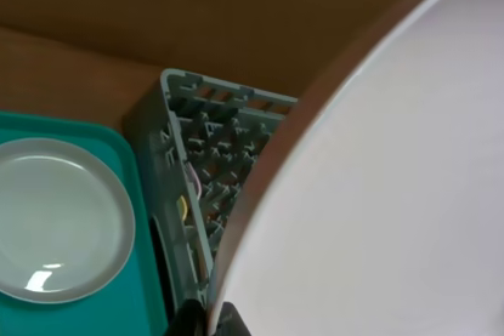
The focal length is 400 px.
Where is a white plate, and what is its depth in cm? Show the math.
Pixel: (43, 211)
Endpoints: (43, 138), (43, 302)
Size in the image = 302 - 138 = 164 px
Actual size ≈ 18.2 cm
Distance from the camera = focal length × actual size / size in the image = 400 × 18.2 / 164 = 44.4 cm
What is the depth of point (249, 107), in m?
0.625
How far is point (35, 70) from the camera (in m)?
0.517
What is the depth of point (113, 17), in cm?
54.6
